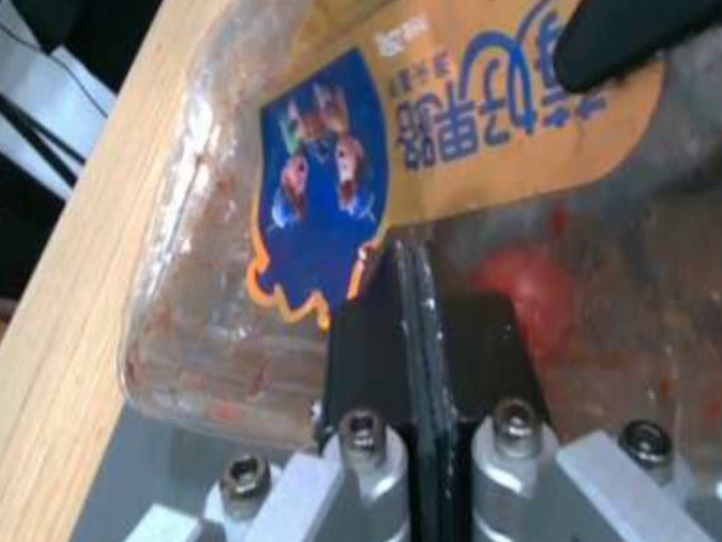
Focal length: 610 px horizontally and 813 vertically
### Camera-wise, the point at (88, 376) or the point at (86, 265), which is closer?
point at (88, 376)

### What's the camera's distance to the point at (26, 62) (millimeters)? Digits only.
2031

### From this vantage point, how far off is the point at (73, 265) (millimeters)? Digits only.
348

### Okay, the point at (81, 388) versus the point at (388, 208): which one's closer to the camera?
point at (388, 208)

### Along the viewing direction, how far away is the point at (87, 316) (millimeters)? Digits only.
304

